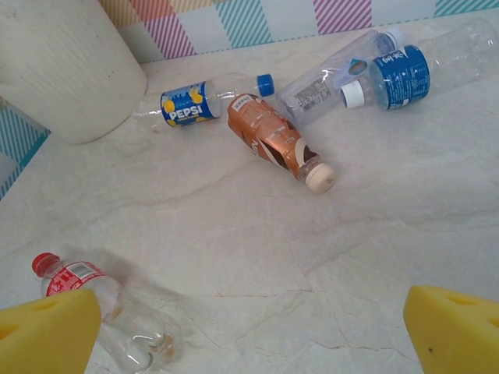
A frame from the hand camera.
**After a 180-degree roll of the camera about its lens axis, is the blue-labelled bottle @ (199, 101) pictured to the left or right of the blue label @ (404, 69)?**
right

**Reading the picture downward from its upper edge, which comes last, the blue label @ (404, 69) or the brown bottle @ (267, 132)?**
the brown bottle

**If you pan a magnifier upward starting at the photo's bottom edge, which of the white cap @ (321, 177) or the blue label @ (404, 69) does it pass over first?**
the white cap

